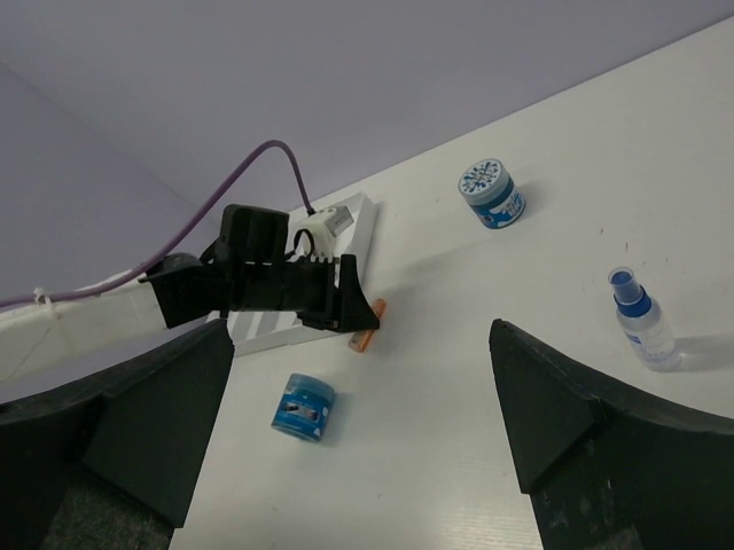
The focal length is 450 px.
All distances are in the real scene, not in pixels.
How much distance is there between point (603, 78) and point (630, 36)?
5.9cm

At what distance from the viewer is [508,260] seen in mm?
565

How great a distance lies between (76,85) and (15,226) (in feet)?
0.946

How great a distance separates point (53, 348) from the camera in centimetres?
40.3

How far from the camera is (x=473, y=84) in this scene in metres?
0.707

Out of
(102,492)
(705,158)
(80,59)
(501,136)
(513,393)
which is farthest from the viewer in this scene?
(80,59)

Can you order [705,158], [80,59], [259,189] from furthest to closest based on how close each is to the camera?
[259,189]
[80,59]
[705,158]

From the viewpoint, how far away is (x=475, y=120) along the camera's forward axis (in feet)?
2.494

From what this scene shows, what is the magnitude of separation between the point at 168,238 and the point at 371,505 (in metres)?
0.779

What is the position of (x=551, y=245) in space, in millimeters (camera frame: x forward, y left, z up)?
(537, -208, 31)

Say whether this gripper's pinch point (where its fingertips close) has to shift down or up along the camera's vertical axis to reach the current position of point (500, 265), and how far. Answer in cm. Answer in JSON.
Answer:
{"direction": "up", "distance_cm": 2.8}

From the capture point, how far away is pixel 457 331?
0.551m

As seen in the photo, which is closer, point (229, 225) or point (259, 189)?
point (229, 225)

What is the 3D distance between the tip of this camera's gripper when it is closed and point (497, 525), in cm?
34.4

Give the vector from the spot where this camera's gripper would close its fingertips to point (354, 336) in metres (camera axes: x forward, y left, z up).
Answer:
(0.504, 0.026, -0.074)

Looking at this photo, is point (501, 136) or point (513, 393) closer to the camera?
point (513, 393)

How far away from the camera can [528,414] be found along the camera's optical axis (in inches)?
4.38

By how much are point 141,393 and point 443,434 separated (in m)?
0.435

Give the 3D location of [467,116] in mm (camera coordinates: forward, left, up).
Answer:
(757, -152, 263)

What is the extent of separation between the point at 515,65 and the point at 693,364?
491mm

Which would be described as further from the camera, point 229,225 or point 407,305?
point 407,305

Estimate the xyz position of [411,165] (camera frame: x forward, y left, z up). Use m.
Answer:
(0.832, -0.063, 0.196)

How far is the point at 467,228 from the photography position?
643 mm

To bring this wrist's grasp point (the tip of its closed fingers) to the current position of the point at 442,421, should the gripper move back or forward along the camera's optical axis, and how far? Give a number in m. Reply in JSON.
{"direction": "forward", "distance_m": 0.345}

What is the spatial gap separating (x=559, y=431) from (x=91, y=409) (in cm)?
8.9

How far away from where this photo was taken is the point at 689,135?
0.505m

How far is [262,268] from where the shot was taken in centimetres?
50.7
